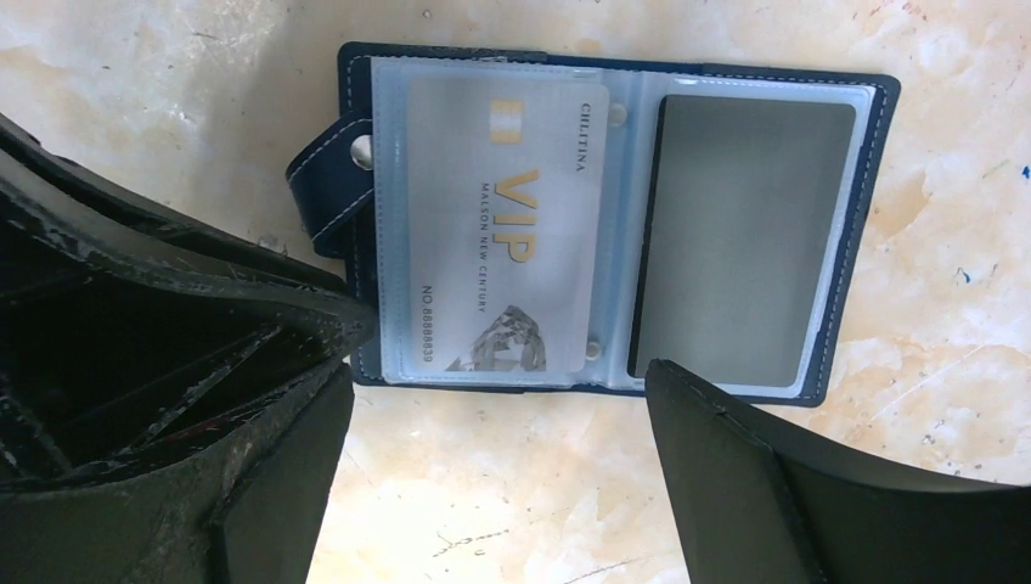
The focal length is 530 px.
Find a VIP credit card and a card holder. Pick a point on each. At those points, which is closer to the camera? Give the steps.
VIP credit card: pixel (506, 136), depth: about 14.3 cm
Card holder: pixel (688, 310), depth: about 16.8 cm
Depths: 14.3 < 16.8
Closer: VIP credit card
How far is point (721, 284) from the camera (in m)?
0.165
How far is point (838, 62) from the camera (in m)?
0.149
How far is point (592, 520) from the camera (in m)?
0.200
